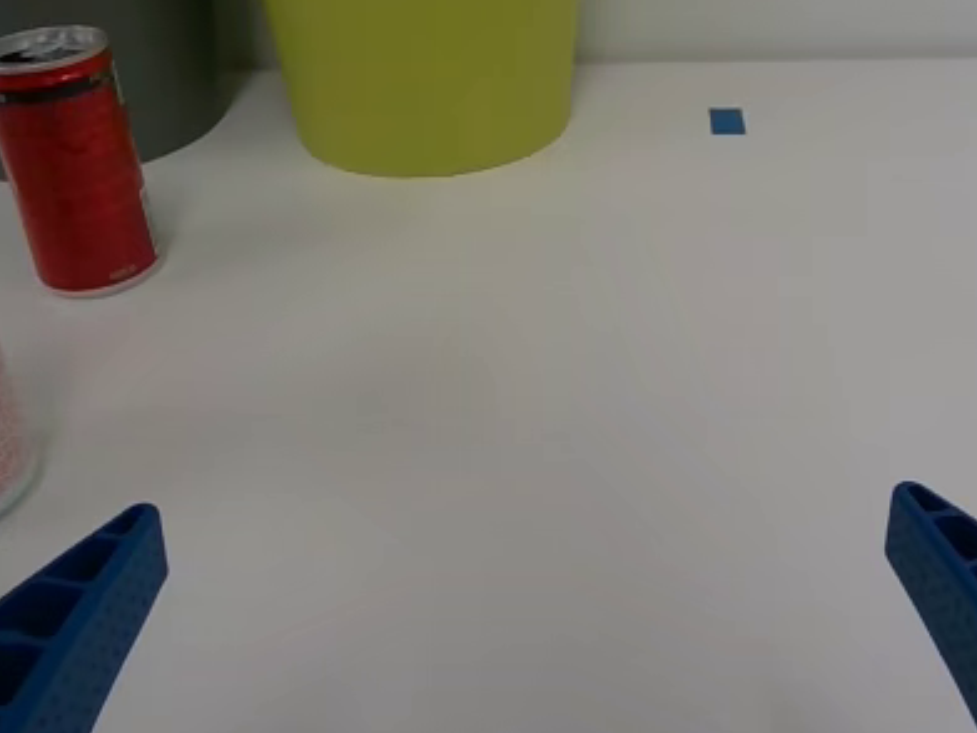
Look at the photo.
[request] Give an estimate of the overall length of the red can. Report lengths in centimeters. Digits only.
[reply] 11.3
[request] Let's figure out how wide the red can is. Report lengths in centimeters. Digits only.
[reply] 4.9
